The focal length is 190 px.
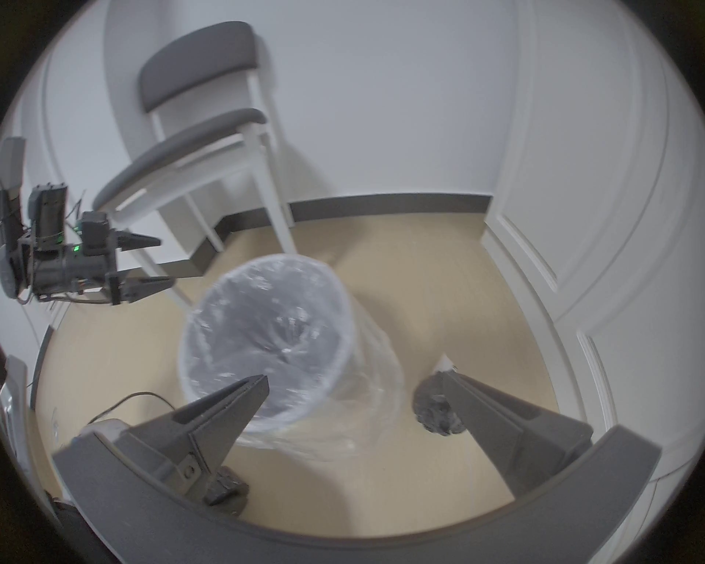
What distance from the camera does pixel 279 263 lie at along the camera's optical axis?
0.262 meters

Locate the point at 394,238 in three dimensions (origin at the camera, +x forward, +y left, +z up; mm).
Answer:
(665, -149, 158)

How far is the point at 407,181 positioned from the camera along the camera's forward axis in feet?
2.211

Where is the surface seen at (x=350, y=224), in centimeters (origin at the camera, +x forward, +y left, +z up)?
(74.6, 1.1, 23.3)

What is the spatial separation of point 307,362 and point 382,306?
0.878 ft

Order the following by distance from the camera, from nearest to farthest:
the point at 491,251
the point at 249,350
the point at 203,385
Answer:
1. the point at 203,385
2. the point at 249,350
3. the point at 491,251

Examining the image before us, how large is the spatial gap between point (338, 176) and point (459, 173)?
1.587ft

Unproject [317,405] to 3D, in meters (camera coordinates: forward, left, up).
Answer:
(0.140, 0.030, -0.103)

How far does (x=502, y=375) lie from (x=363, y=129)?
2.635 feet

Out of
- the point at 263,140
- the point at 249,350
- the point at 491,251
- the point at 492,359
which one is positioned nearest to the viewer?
the point at 249,350

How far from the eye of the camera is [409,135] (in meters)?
0.538

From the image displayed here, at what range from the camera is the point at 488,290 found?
485mm

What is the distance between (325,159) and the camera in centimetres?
60.7

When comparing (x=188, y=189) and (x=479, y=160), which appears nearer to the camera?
(x=188, y=189)

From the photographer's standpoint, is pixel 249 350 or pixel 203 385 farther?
pixel 249 350

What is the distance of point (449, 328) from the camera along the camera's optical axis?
16.74 inches

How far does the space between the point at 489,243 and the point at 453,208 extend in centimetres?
26.4

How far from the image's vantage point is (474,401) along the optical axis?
6.2 centimetres

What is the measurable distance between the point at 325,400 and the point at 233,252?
760 millimetres

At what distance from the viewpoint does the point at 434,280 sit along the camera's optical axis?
0.526 metres

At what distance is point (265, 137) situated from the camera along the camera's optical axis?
0.482m

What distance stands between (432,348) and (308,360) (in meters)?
0.283

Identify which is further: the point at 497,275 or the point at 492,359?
the point at 497,275
